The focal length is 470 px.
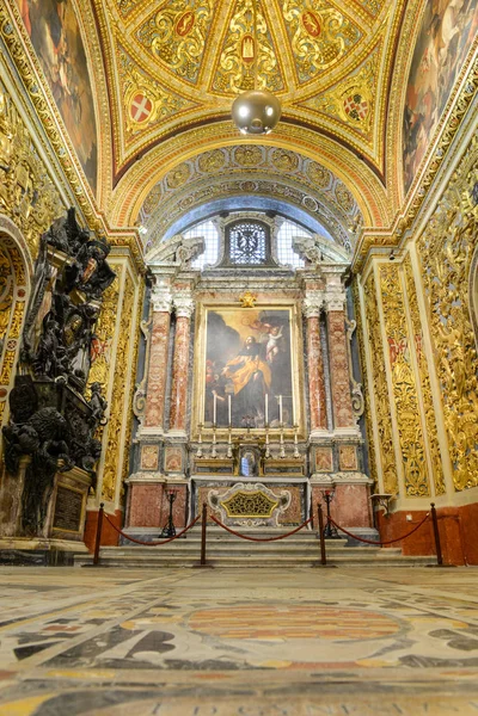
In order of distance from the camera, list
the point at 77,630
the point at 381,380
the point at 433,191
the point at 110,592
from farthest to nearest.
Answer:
the point at 381,380 > the point at 433,191 > the point at 110,592 > the point at 77,630

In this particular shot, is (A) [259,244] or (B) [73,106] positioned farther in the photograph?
(A) [259,244]

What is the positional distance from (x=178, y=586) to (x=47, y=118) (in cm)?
707

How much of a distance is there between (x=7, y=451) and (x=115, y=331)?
434 centimetres

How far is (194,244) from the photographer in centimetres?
1242

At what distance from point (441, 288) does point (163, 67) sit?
309 inches

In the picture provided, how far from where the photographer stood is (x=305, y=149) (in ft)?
37.5

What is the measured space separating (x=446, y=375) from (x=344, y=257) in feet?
17.2

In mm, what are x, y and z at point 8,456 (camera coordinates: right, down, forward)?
(-2687, 1151, 5520)

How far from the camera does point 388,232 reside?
9.99m

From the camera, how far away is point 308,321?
37.8 feet

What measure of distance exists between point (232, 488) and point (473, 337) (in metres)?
5.27

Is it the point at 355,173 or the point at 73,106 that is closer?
the point at 73,106

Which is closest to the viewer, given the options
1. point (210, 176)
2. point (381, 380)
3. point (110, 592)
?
point (110, 592)

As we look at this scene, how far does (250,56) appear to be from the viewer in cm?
1077

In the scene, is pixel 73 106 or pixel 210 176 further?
pixel 210 176

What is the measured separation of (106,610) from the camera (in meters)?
1.25

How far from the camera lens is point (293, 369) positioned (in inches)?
444

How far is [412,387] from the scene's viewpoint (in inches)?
349

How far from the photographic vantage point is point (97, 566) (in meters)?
5.43

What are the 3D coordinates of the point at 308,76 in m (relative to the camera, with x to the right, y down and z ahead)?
(1.59, -6.42, 10.78)

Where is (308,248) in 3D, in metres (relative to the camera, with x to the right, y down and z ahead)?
(1.81, -2.82, 12.20)

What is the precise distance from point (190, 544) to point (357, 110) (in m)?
9.80
